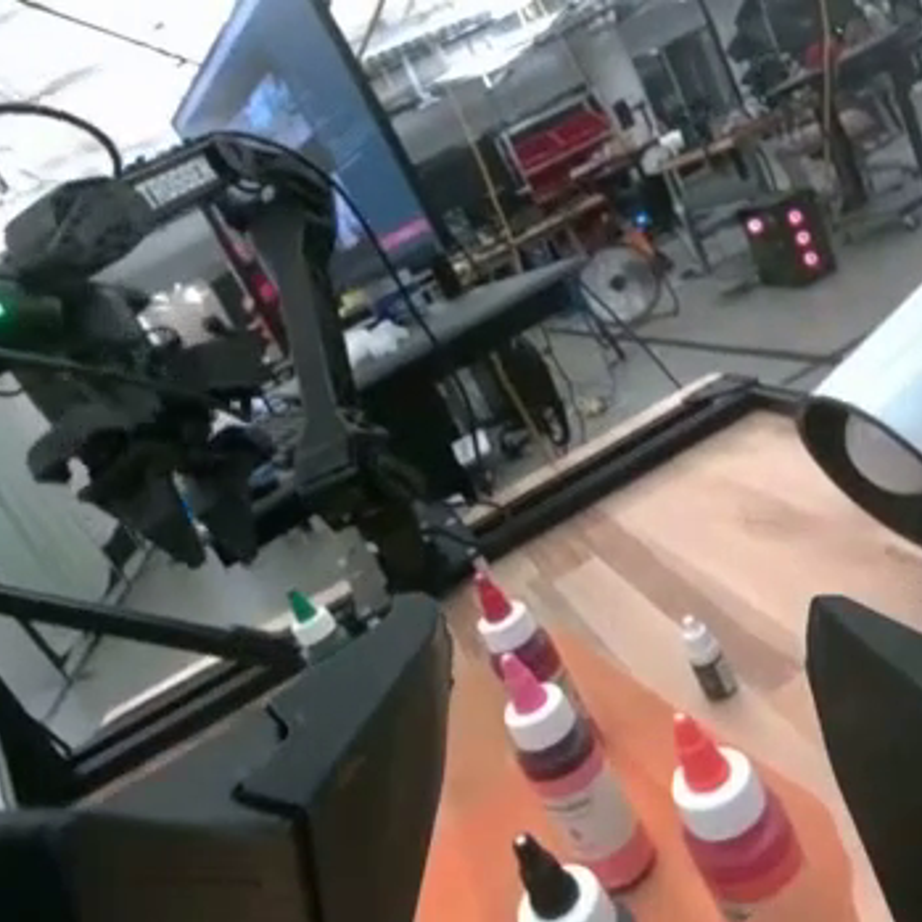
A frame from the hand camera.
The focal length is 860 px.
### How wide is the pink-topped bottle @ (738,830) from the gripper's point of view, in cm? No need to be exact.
About 3 centimetres.

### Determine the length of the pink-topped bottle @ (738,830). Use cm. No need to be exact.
About 7 centimetres.

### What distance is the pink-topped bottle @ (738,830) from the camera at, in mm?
About 268 millimetres.

